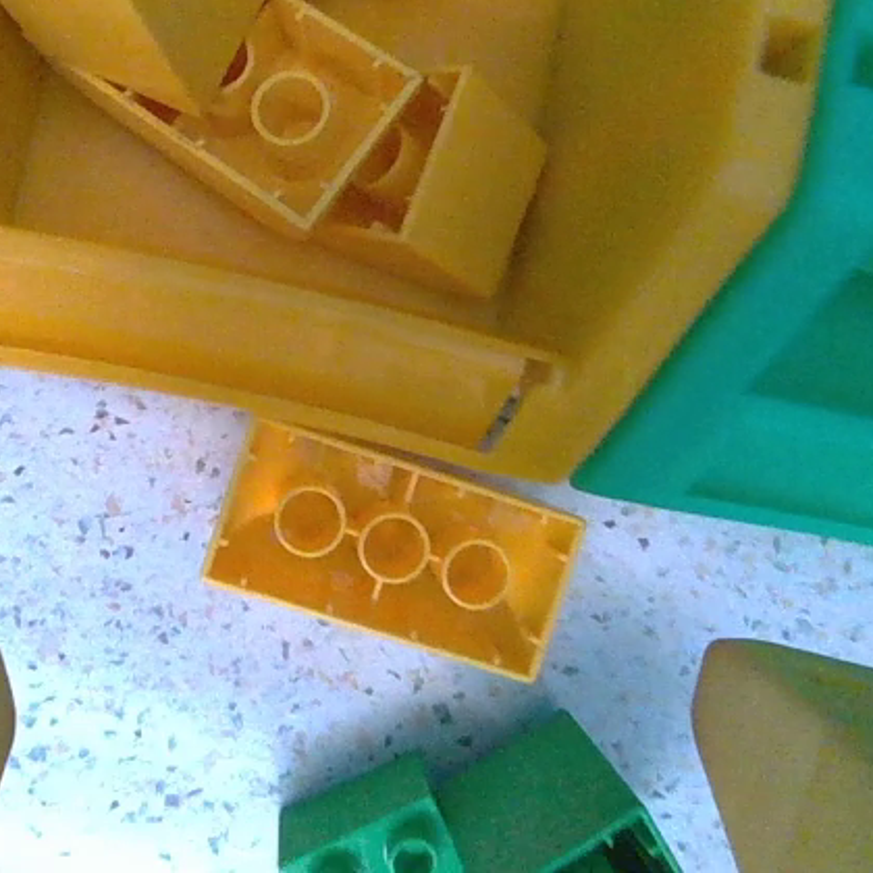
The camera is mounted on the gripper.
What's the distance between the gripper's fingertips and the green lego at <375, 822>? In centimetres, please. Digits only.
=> 7.4
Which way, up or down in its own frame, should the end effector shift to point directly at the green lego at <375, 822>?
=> down
